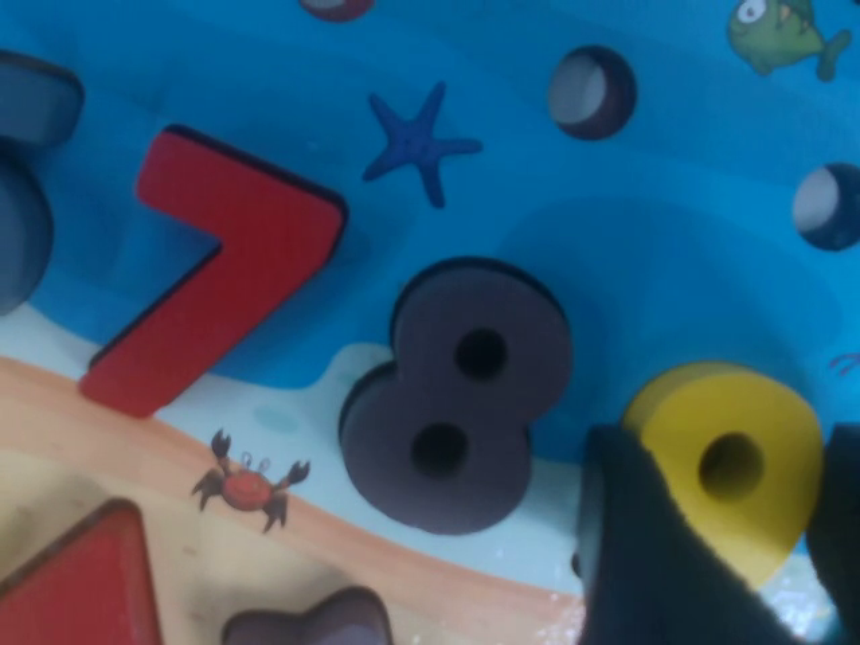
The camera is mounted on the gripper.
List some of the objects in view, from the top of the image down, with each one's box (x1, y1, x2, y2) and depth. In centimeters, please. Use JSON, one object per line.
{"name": "blue puzzle board", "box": [0, 0, 860, 464], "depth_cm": 11.8}
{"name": "dark blue number block", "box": [0, 51, 85, 146], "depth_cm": 10.6}
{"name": "red number seven", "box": [79, 126, 347, 417], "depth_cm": 11.0}
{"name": "dark purple number eight", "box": [340, 258, 572, 535], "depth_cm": 12.0}
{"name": "red triangle block", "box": [0, 501, 163, 645], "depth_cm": 12.0}

